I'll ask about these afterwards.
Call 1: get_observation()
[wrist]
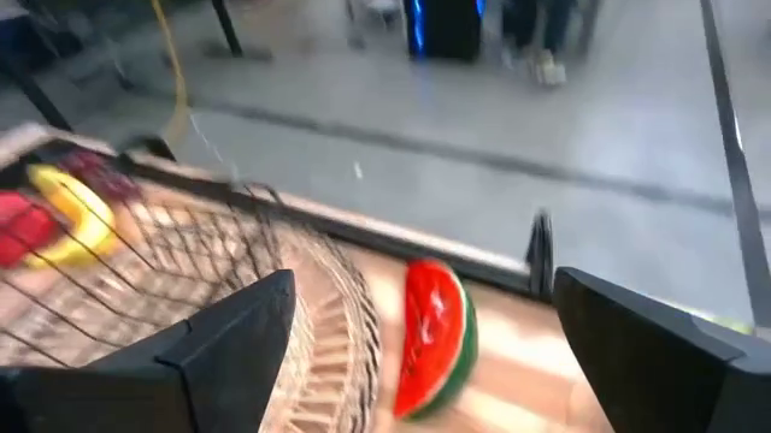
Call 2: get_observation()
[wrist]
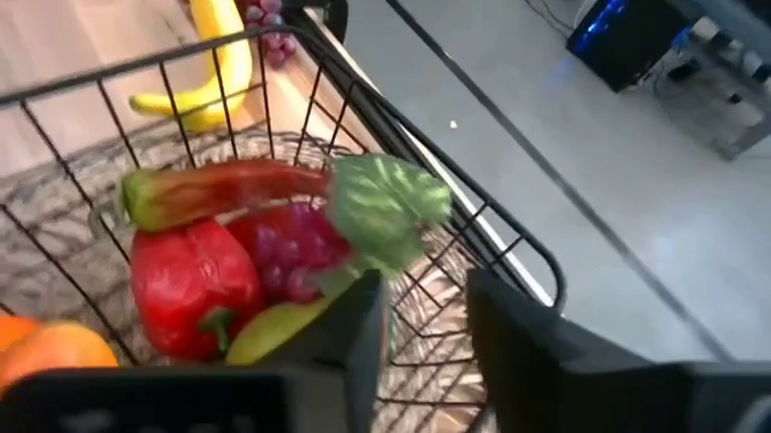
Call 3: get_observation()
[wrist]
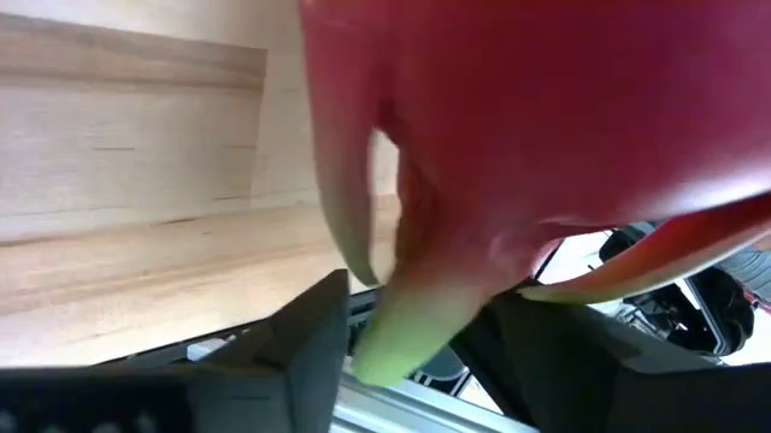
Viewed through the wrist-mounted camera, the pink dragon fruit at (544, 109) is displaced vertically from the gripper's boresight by 50 mm up.
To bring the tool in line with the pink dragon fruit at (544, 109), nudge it right.
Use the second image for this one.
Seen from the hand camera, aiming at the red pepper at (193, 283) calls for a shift down.
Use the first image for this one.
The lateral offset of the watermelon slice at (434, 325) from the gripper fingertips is 24 mm to the right.
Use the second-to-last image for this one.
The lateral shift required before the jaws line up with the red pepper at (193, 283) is 111 mm to the left.
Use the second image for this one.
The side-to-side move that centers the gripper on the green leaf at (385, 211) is 13 mm to the left.
